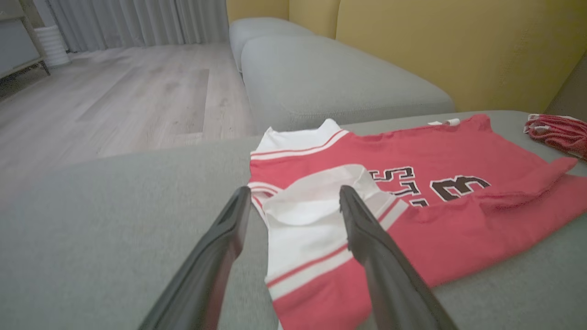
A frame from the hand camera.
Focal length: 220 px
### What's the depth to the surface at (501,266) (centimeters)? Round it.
19 centimeters

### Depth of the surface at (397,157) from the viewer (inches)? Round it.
12 inches

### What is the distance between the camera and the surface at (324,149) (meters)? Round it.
0.33 meters

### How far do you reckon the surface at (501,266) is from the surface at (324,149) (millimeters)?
230 millimeters

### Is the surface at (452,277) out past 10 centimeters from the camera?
yes

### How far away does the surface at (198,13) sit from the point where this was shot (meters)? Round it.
2.85 meters

